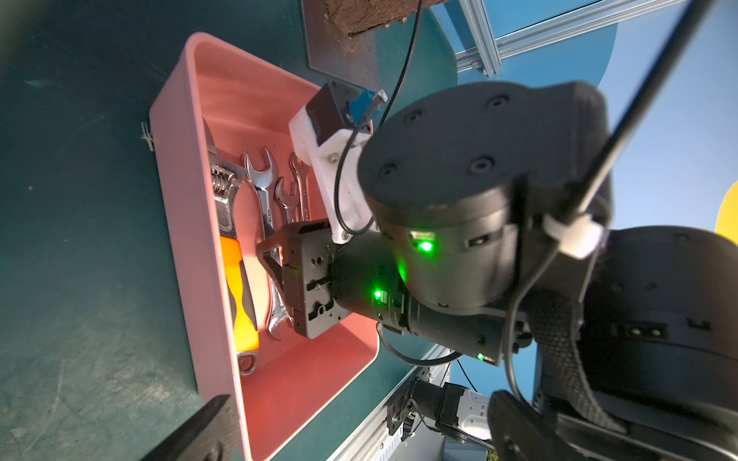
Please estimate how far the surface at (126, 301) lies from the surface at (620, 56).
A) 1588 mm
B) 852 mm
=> B
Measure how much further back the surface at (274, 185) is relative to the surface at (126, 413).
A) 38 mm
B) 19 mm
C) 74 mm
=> C
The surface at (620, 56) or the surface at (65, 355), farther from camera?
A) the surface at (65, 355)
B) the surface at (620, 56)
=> B
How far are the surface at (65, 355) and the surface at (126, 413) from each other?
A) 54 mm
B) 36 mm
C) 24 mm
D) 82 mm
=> A
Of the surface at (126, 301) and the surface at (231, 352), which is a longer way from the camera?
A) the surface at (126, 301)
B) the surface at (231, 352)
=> A
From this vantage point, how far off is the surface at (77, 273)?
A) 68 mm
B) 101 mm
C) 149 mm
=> C
